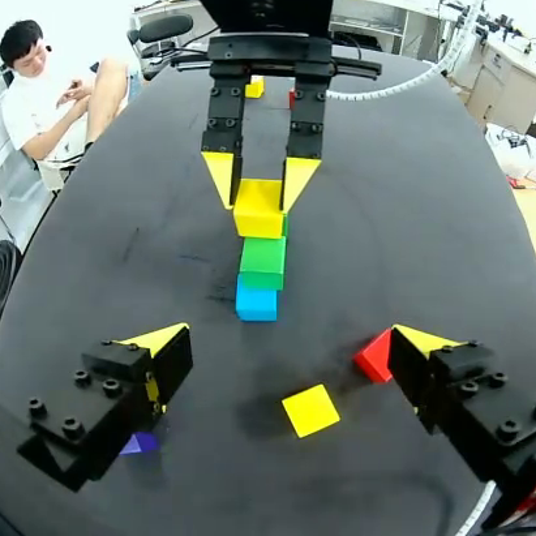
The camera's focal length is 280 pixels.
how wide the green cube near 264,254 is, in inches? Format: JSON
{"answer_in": 1.2}
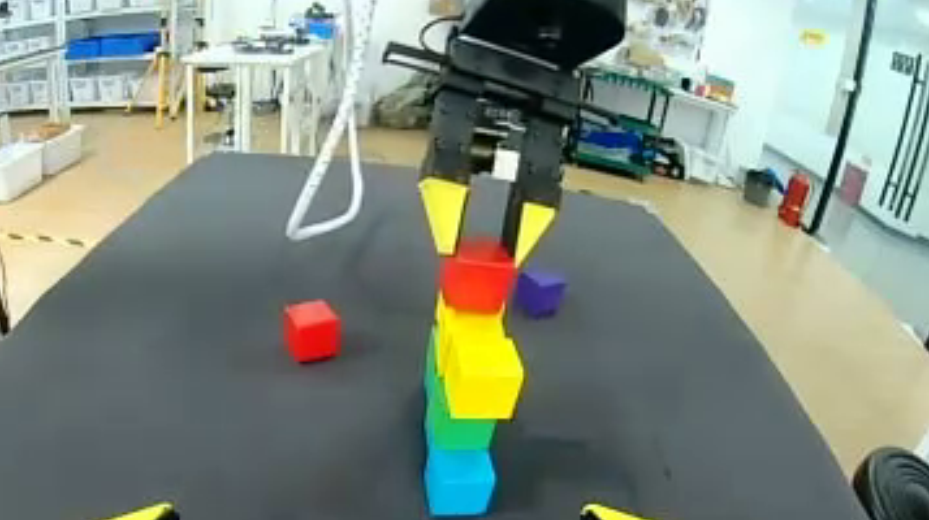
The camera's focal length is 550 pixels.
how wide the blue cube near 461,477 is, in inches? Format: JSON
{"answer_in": 1.4}
